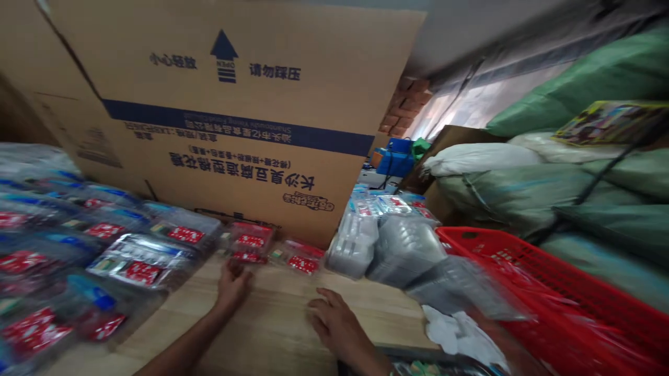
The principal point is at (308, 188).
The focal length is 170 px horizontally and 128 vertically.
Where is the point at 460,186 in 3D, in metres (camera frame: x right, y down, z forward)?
(0.876, -0.016, 0.958)

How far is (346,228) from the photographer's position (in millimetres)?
514

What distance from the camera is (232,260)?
0.47 meters

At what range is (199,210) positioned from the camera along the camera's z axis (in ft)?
1.93

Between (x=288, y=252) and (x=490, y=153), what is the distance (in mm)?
1269

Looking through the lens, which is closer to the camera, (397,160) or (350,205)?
(350,205)

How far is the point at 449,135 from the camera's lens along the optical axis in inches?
44.15

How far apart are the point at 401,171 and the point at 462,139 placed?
1.853ft

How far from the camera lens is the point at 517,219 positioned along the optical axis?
67.6cm

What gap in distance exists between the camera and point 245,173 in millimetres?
447

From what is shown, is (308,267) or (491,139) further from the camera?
(491,139)

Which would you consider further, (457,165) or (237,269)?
(457,165)

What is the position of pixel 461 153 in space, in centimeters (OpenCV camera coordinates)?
(95.1, -29.3, 102.8)

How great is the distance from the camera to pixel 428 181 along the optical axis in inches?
52.65

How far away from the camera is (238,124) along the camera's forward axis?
1.205 ft

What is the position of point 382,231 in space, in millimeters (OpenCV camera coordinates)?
(230, 177, 515)

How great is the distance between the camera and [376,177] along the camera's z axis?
1663 millimetres

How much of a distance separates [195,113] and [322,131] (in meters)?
0.29

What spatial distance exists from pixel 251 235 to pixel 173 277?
20.1cm

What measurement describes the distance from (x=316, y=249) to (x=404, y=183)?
1457 mm

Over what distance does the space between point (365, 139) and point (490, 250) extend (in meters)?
0.89

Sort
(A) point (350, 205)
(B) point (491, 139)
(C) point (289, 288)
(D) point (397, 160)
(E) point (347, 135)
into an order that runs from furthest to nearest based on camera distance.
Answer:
(D) point (397, 160) → (B) point (491, 139) → (A) point (350, 205) → (C) point (289, 288) → (E) point (347, 135)

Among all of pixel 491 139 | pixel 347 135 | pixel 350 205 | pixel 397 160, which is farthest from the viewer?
pixel 397 160
